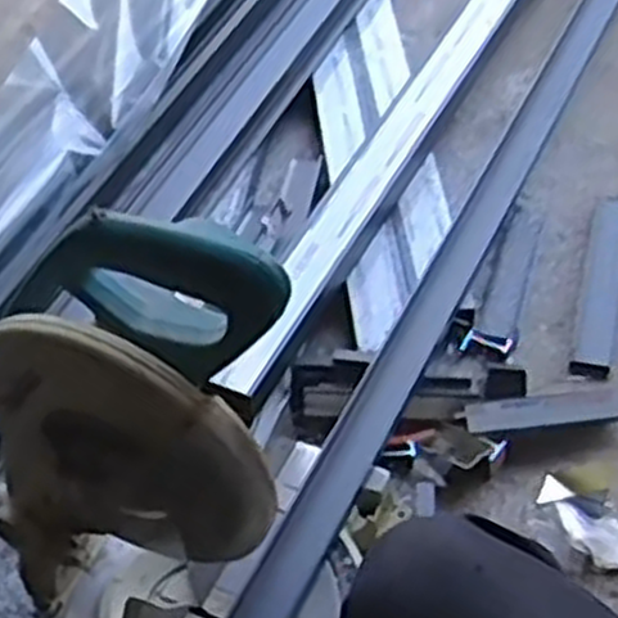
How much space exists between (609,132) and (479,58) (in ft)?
0.82

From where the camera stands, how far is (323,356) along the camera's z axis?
123.6cm

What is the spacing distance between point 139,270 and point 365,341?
0.56 m

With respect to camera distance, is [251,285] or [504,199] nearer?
[251,285]

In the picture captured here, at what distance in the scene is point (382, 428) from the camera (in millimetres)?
1164

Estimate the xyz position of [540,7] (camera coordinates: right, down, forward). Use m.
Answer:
(0.396, -0.516, 1.827)

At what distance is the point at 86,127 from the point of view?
147.8 cm

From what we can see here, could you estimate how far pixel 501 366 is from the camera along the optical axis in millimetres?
1245

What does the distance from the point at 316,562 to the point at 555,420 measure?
33.0 centimetres

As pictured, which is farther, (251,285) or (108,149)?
(108,149)

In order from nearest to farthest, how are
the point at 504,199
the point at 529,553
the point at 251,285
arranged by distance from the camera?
the point at 529,553, the point at 251,285, the point at 504,199

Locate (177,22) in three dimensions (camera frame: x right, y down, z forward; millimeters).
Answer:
(-204, -440, 1600)

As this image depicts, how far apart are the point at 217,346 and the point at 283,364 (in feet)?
1.66

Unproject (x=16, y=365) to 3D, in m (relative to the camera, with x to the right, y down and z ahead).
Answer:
(-0.224, 0.043, 0.762)

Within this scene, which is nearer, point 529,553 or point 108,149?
point 529,553

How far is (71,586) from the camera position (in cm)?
101.3

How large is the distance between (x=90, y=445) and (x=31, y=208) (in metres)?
0.69

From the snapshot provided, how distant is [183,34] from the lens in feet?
5.22

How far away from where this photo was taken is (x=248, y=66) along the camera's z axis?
1.71 m

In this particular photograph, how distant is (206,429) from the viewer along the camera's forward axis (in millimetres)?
703

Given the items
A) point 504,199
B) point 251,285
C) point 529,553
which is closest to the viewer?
point 529,553

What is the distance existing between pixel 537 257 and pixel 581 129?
0.884 feet

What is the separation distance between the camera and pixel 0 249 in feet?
4.44
